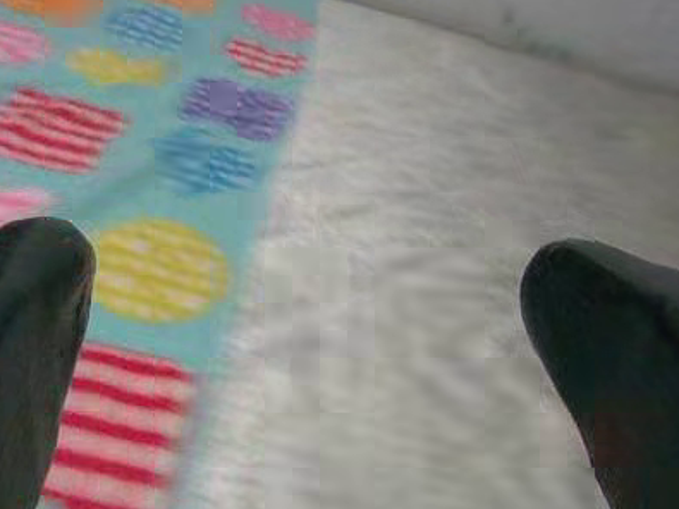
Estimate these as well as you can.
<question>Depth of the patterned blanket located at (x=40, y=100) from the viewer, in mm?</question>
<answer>736 mm</answer>
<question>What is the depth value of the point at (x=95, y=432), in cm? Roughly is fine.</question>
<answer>46 cm</answer>
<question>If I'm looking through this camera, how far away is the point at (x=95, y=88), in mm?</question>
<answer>791 mm</answer>
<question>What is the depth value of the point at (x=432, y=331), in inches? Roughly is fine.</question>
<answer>26 in</answer>
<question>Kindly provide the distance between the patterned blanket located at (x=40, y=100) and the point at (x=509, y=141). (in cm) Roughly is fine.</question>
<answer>65 cm</answer>
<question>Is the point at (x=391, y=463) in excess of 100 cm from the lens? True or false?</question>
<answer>False</answer>
